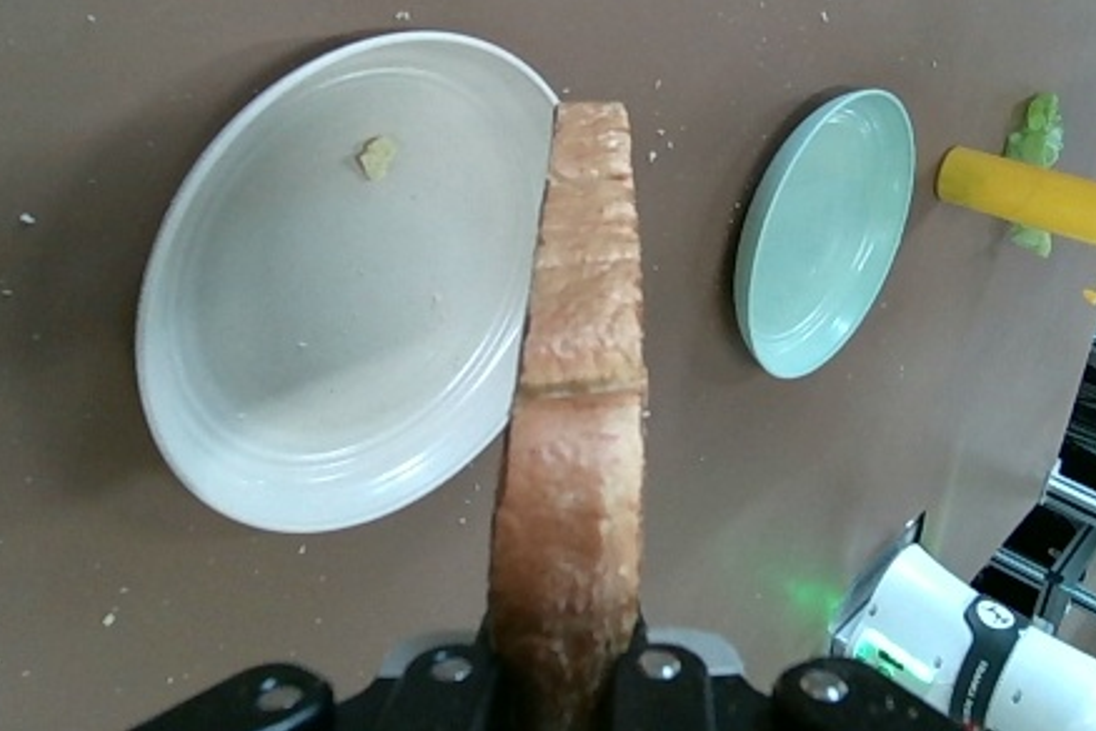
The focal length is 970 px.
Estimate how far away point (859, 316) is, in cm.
71.0
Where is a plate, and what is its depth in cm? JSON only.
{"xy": [324, 291], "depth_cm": 36.8}
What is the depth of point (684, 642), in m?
0.126
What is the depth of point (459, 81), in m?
0.379
